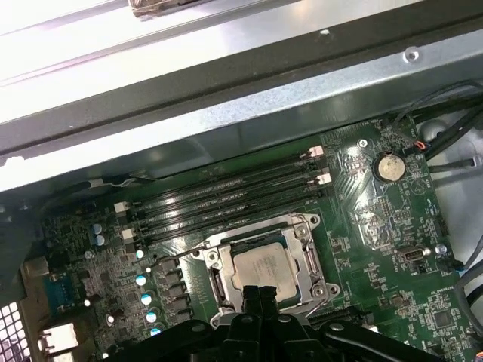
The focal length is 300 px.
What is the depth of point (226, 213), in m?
0.230
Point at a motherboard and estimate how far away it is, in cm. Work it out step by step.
Position in the image: (327, 218)
Edge pixels: (86, 316), (447, 234)
Apparent size = √((447 - 86)² + (316 - 234)²) = 370 px
True size ≈ 27.9 cm
Distance from the camera = focal length · true size / apparent size = 300 · 27.9 / 370 = 22.6 cm
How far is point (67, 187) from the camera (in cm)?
17.8
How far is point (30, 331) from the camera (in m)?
0.199
